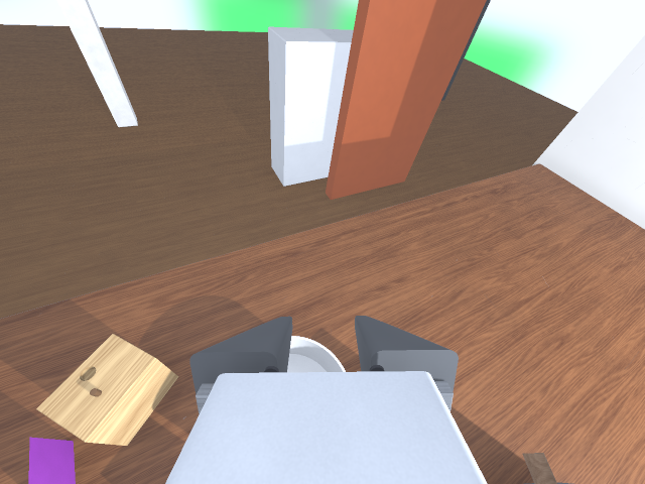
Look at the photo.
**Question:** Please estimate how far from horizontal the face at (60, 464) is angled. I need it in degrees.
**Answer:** 90°

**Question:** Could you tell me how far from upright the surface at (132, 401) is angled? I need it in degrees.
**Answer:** 0°

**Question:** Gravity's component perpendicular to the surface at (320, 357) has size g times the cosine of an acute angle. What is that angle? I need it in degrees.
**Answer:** 87°

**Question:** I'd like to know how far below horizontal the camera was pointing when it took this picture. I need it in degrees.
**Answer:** 50°

